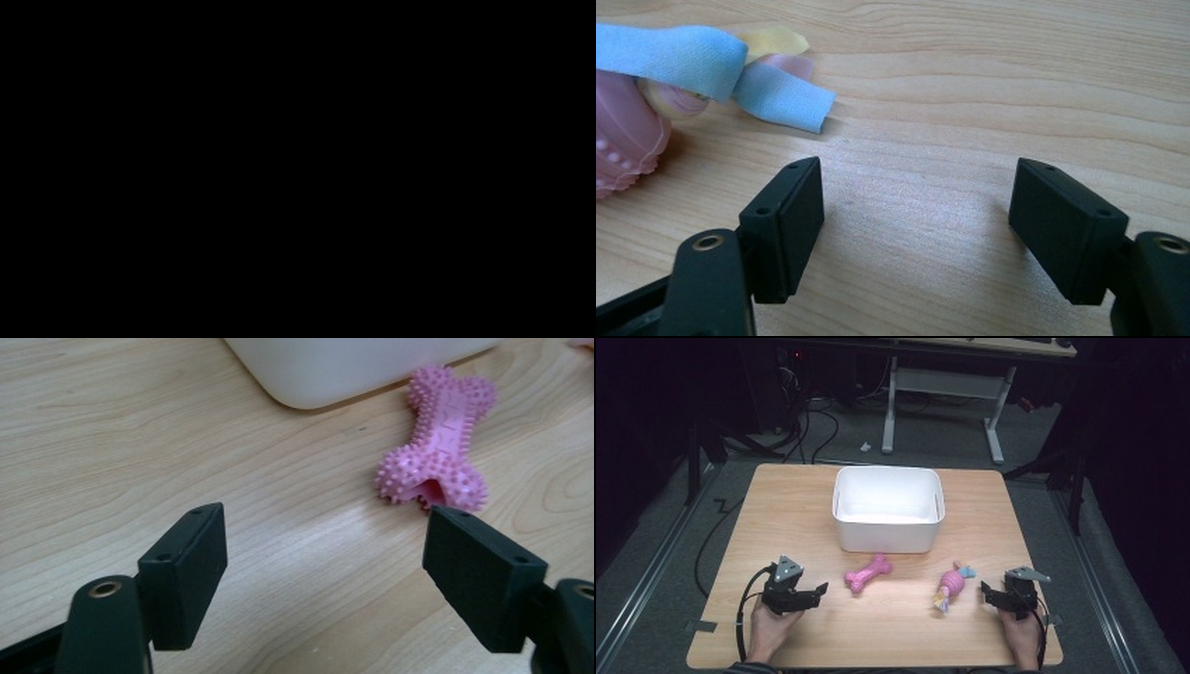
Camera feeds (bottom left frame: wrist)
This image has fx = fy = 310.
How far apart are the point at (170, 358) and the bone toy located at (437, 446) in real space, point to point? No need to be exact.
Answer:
21 centimetres
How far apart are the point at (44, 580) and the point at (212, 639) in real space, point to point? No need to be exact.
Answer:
9 centimetres
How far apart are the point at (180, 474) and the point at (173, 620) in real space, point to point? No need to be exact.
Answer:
13 centimetres
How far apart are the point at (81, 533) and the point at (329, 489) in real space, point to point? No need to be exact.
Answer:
14 centimetres
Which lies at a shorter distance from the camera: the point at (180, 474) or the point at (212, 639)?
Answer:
the point at (212, 639)
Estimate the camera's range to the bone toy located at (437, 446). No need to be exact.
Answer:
17 centimetres
